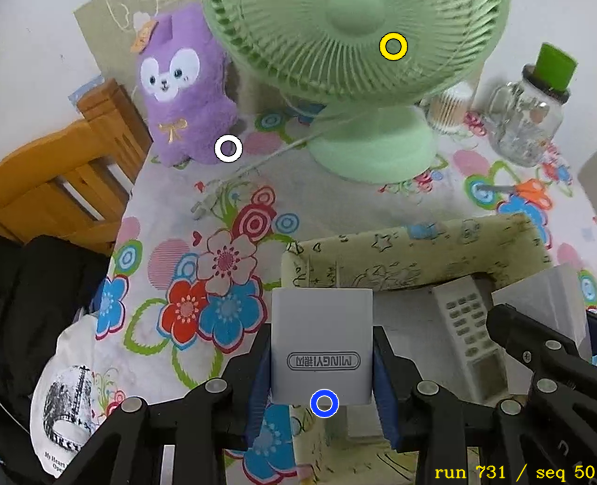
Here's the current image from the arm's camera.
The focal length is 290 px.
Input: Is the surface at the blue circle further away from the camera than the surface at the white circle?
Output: no
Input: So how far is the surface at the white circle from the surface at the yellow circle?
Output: Just about 27.7cm.
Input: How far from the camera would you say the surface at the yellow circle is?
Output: Close to 14.7cm.
